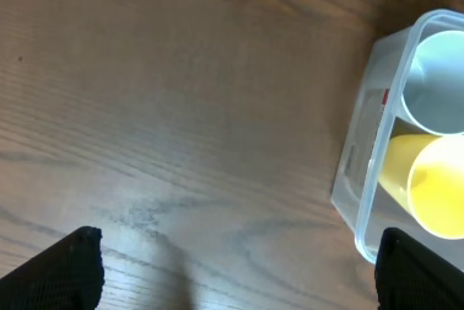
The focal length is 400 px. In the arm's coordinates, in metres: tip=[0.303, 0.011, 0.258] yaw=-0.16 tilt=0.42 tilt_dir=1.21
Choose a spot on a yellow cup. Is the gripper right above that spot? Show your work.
Yellow cup: at (442, 174)
Spot straight below the gripper: (204, 130)
Offset right in the picture ≈ 0.191 m
Offset up in the picture ≈ -0.028 m
Picture right, in the arm's axes = (cos(yaw), sin(yaw)) = (cos(-0.16), sin(-0.16)) = (0.987, -0.159)
Picture up, in the arm's axes = (-sin(yaw), cos(yaw)) = (0.159, 0.987)
Move = offset right × picture right + offset up × picture up = 0.191 × (0.987, -0.159) + (-0.028) × (0.159, 0.987) = (0.184, -0.058) m
Goal = tip + move = (0.303, 0.011) + (0.184, -0.058) = (0.487, -0.047) m
Distance to move = √(0.184² + (-0.058)²) = 0.193 m
Lined up (within 0.02 m)? 0.193 ≥ 0.02, so no
